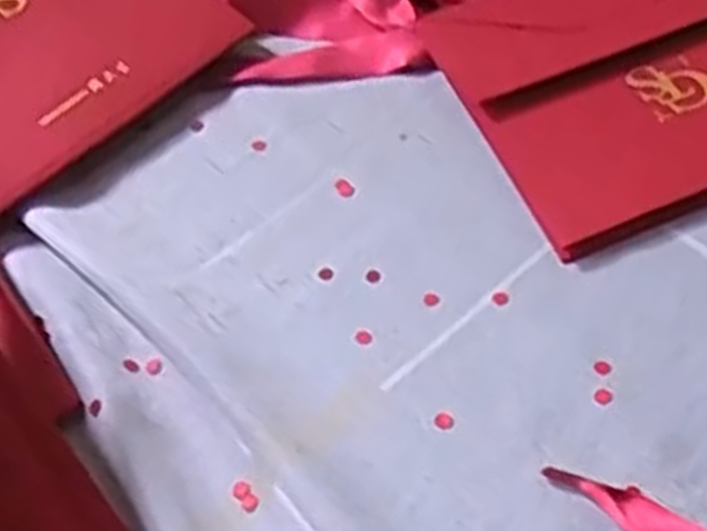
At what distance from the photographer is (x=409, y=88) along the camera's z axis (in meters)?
0.45

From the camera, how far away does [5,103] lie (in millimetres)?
453

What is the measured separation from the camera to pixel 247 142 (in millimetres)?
447

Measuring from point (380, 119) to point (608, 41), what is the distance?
0.308 ft

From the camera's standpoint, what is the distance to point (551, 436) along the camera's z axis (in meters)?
0.33

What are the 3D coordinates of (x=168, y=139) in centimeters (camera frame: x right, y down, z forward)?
(-7.3, -5.0, 45.6)

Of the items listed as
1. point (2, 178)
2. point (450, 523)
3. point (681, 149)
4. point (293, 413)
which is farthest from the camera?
point (2, 178)

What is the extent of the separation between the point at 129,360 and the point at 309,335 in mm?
62

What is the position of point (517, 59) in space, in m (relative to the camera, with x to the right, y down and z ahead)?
(0.064, -0.079, 0.427)

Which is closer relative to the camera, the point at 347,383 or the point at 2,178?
the point at 347,383

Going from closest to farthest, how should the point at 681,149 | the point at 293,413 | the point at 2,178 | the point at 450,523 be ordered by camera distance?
the point at 450,523
the point at 293,413
the point at 681,149
the point at 2,178

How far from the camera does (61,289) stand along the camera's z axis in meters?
0.41

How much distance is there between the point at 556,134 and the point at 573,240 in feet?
0.16

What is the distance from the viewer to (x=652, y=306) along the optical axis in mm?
354

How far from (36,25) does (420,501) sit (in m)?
0.27

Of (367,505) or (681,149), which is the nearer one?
(367,505)

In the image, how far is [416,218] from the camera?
0.40 m

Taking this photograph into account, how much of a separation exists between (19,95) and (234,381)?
0.560 ft

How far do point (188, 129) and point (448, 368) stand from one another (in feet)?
0.55

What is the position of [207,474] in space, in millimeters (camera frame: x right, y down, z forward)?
(-45, 65, 344)

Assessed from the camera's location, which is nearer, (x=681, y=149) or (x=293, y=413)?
(x=293, y=413)

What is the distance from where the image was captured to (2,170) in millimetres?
436

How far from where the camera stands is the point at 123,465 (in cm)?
34.7
